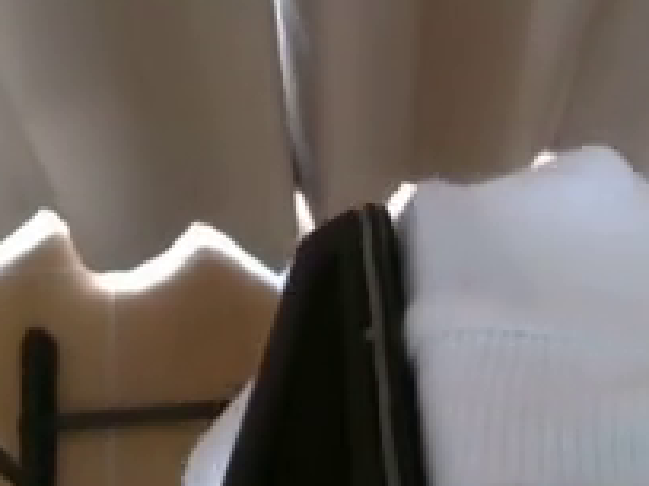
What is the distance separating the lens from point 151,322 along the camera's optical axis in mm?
1283

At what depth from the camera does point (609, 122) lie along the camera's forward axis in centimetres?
105.3

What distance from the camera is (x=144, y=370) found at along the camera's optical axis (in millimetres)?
1253

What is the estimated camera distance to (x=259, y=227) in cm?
118.9

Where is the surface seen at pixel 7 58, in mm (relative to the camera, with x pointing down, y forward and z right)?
(-156, 882, -269)

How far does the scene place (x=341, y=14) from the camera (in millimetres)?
846

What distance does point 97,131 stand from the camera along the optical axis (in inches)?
39.20

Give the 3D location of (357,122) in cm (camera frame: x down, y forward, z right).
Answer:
(-11.5, 100.0, 3.2)

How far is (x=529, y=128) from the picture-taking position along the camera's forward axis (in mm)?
1062

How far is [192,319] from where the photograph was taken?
4.212ft

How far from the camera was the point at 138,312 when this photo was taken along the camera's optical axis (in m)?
1.291

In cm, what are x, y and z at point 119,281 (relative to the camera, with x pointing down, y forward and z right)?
(5.0, 131.1, -26.1)
